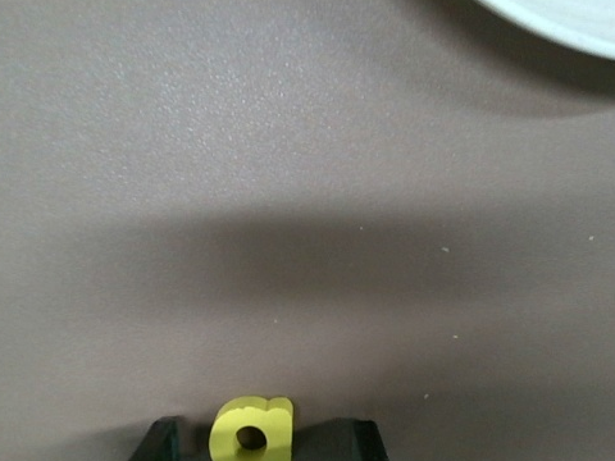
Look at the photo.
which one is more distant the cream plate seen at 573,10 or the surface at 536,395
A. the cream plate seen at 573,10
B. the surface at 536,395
B
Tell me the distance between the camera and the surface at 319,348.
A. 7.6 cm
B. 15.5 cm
B
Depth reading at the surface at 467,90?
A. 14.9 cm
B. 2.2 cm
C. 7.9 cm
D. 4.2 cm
A
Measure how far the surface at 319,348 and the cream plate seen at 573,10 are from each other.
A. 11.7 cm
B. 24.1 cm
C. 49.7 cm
A
